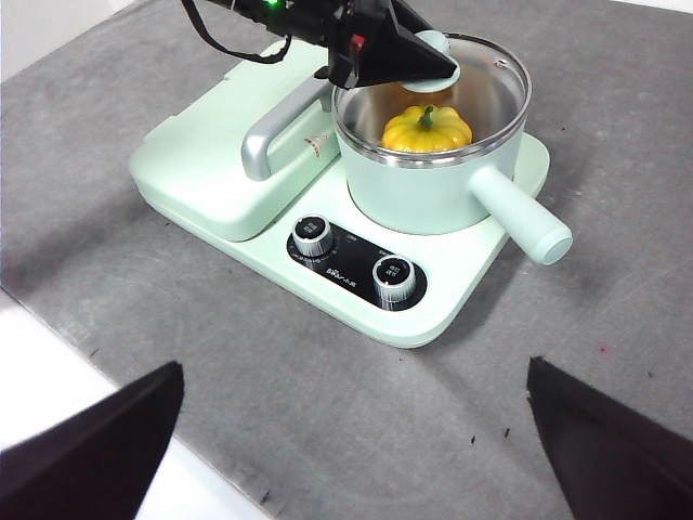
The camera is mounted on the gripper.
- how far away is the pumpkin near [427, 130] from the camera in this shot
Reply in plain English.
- Looking through the camera, the pumpkin near [427, 130] is about 0.421 m away.
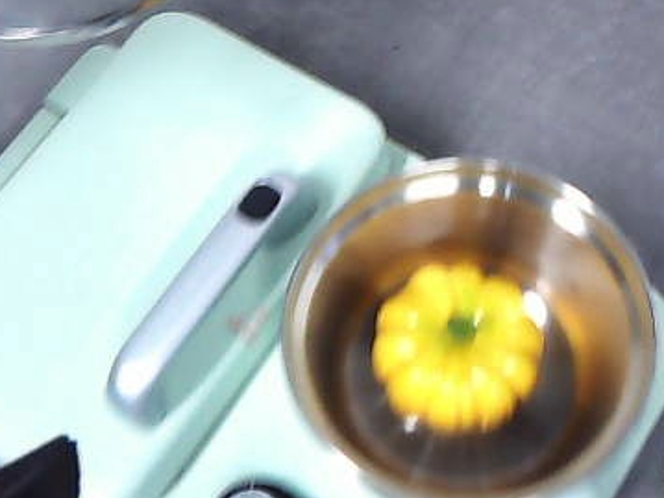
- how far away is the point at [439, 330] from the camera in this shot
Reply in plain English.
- Looking through the camera, the point at [439, 330] is about 0.372 m away.
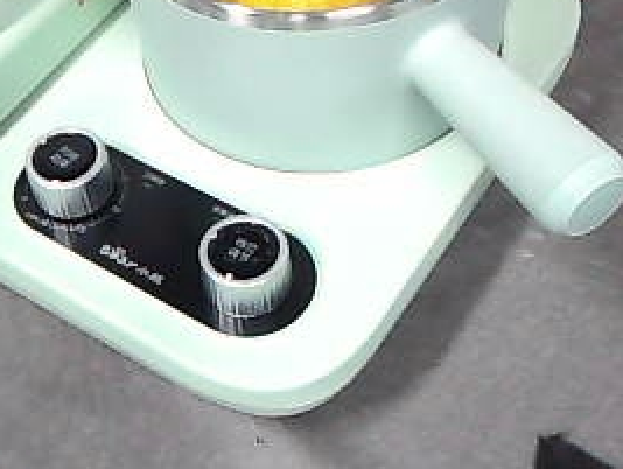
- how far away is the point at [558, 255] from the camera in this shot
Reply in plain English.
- Looking through the camera, the point at [558, 255] is about 0.467 m away.
